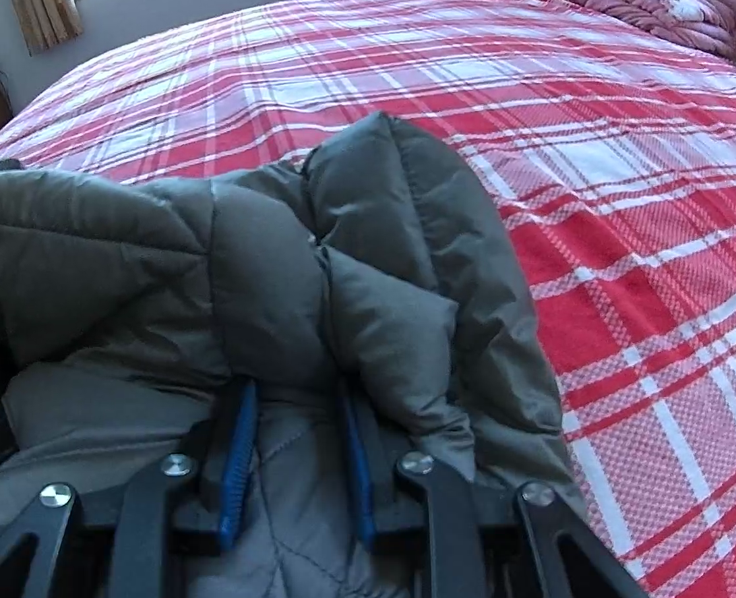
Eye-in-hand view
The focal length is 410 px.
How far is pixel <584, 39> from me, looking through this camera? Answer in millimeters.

432 mm or so.

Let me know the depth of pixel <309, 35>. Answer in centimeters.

The depth is 47.8 cm.

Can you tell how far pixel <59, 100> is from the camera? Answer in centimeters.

Somewhere near 52.4 cm.

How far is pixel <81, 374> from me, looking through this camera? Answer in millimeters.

The camera is 98 mm from pixel <81, 374>.

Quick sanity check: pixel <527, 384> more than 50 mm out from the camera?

yes

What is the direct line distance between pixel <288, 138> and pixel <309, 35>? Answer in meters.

Straight line: 0.350 m.

